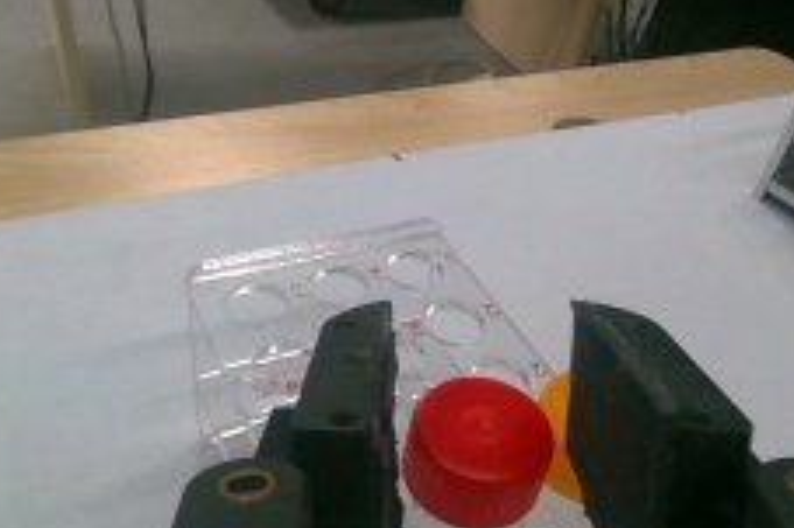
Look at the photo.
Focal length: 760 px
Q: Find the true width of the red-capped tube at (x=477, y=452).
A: Somewhere near 0.7 inches.
